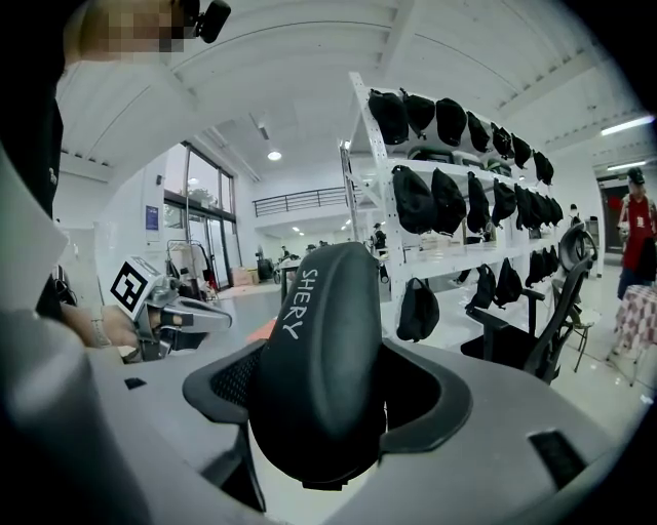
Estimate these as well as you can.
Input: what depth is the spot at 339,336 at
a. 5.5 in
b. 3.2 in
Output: b. 3.2 in
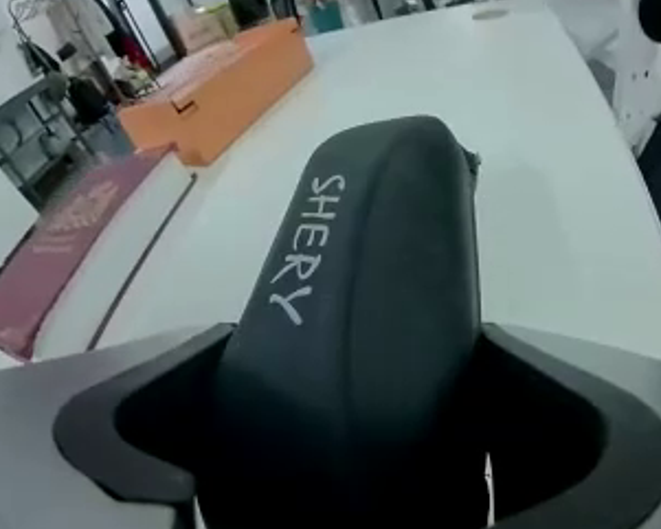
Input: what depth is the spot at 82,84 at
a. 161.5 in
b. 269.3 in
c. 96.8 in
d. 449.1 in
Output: c. 96.8 in
